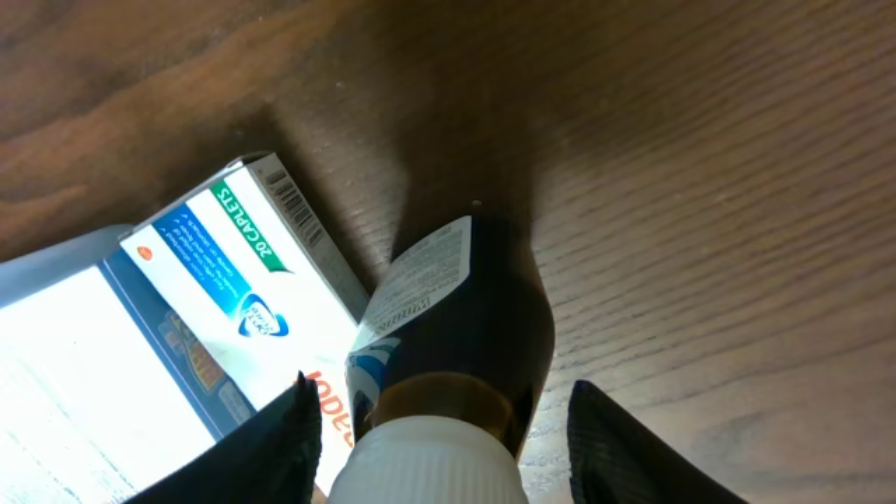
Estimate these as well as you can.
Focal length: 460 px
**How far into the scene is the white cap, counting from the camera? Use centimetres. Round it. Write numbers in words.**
Six centimetres

